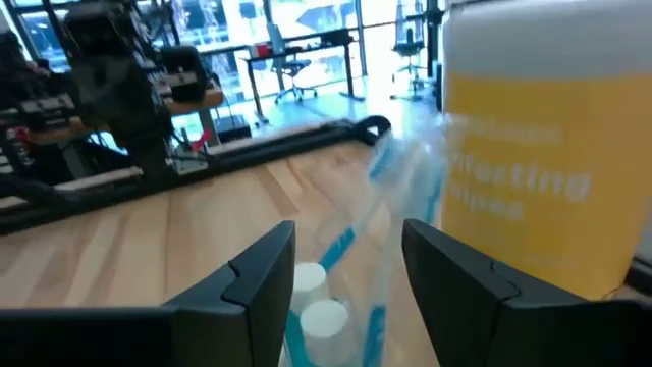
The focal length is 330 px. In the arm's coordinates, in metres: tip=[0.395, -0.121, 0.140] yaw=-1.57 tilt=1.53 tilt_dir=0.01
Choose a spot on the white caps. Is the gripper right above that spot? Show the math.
White caps: at (310, 296)
Where the gripper would land: below the image
Gap right in the image ≈ -0.027 m
Gap up in the image ≈ 0.037 m
Image right, in the arm's axes = (cos(yaw), sin(yaw)) = (cos(-1.57), sin(-1.57)) = (0.001, -1.000)
Image up, in the arm's axes = (-sin(yaw), cos(yaw)) = (1.000, 0.001)
Move = gap right × image right + gap up × image up = -0.027 × (0.001, -1.000) + 0.037 × (1.000, 0.001) = (0.037, 0.027) m
Target = tip + move = (0.395, -0.121) + (0.037, 0.027) = (0.432, -0.094) m
Length of the move = √(0.037² + 0.027²) = 0.046 m
Lined up (within 0.02 m)? 0.046 ≥ 0.02, so no
